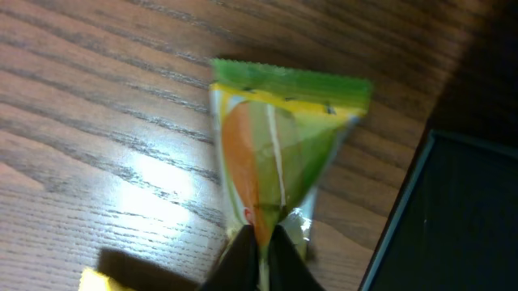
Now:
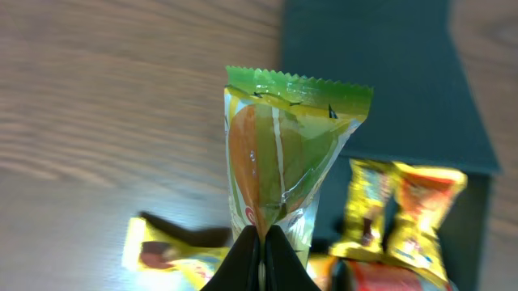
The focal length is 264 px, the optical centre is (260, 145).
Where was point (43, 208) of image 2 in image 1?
out of view
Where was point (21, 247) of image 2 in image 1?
out of view
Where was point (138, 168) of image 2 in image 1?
[99, 149]
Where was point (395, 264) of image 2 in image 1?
out of view
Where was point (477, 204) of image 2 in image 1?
out of view
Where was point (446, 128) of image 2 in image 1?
out of view
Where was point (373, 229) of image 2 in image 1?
out of view
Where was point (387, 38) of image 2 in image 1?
out of view
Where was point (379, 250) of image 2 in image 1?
out of view
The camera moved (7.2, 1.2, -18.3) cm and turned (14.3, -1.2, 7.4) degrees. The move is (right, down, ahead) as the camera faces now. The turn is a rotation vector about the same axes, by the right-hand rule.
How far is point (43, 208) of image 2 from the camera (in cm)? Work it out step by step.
Same point in image 1: out of view, so can't triangulate
Estimated depth ~ 28.3 cm
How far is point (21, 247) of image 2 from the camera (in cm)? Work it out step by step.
Same point in image 1: out of view, so can't triangulate
Estimated depth ~ 28.2 cm
